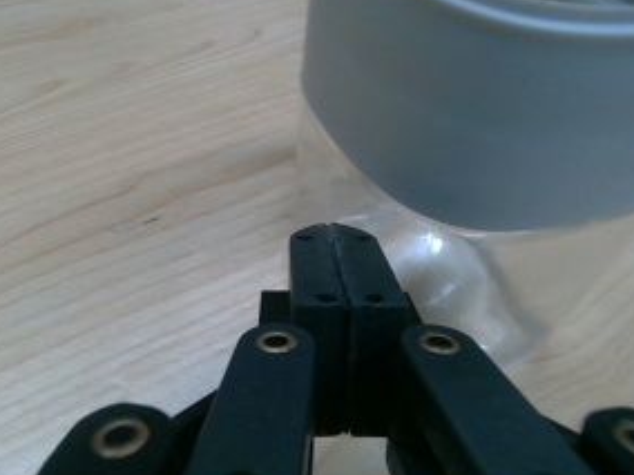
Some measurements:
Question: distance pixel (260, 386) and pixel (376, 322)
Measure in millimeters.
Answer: roughly 28 mm

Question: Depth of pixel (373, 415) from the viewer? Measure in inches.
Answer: Roughly 3.4 in from the viewpoint.

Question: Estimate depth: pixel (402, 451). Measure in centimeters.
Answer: It's 7.3 cm away.

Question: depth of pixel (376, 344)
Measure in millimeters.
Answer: I'd estimate 85 mm.

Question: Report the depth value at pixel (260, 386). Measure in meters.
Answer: Depth: 0.064 m.

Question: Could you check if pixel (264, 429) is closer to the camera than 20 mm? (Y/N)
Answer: N

